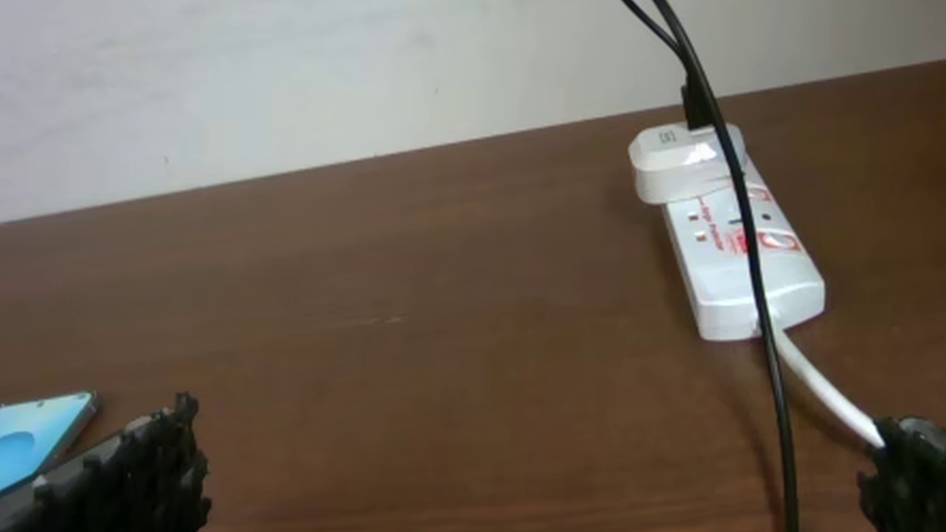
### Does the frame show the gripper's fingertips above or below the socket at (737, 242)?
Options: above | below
below

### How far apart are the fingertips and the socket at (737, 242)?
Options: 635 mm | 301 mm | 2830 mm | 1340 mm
301 mm

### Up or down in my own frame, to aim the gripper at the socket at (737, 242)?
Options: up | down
down

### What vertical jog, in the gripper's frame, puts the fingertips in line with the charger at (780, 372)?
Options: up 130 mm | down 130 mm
down 130 mm

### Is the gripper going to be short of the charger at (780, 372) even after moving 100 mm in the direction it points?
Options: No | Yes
Yes

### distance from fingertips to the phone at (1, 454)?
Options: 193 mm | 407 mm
407 mm

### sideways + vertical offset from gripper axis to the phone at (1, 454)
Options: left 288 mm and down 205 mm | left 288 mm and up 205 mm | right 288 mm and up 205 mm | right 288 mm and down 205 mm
left 288 mm and down 205 mm

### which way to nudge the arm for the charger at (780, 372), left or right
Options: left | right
right

